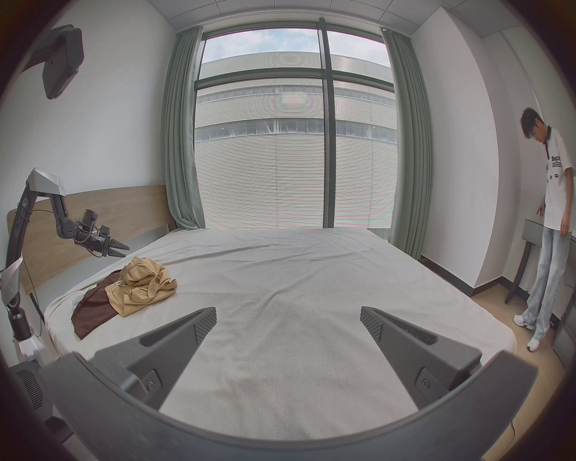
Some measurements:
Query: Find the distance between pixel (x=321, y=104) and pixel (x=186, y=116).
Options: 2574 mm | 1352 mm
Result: 1352 mm
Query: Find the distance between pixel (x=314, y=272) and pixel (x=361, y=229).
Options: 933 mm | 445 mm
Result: 933 mm
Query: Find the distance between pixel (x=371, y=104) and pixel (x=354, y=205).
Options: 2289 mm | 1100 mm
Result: 1100 mm
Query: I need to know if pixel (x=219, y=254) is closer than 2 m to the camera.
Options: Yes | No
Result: Yes
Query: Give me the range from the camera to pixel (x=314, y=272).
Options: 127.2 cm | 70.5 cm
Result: 70.5 cm
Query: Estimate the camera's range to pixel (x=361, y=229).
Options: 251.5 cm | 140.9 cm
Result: 140.9 cm
